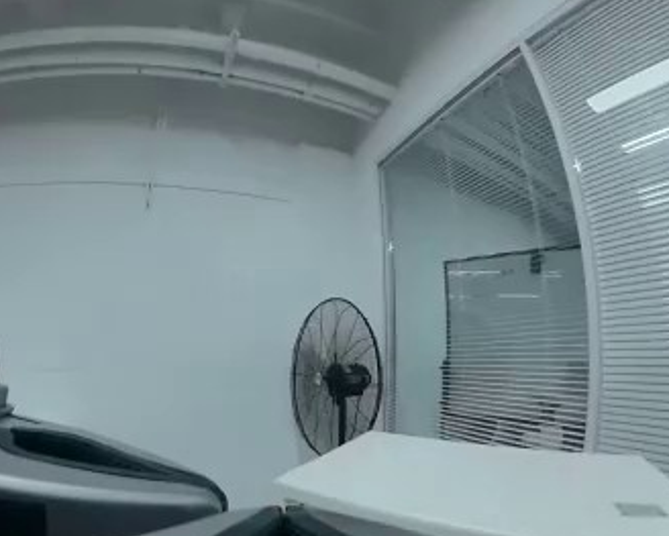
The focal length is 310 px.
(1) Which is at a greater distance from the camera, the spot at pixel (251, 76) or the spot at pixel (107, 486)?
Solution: the spot at pixel (251, 76)
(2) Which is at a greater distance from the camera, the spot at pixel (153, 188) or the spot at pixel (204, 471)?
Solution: the spot at pixel (153, 188)
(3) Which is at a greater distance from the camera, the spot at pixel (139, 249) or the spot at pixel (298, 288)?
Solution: the spot at pixel (298, 288)
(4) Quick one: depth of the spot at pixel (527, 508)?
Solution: Approximately 0.6 ft.
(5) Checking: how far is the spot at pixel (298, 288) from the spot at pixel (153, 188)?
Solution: 3.5 ft
